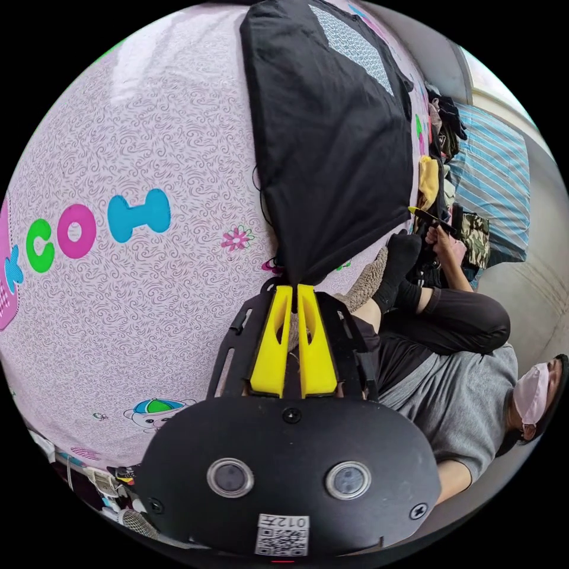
Query: What's the range from the camera to the point at <420, 372>?
[1] 12.4 inches [2] 5.8 inches
Result: 1
Query: Estimate how far from the lens the point at <166, 306> is.
[1] 23.1 inches [2] 2.6 inches [3] 11.2 inches [4] 5.4 inches
Result: 4
Query: From where this photo was taken, how far away is the point at <168, 402>?
[1] 6.9 inches [2] 12.5 inches
Result: 1
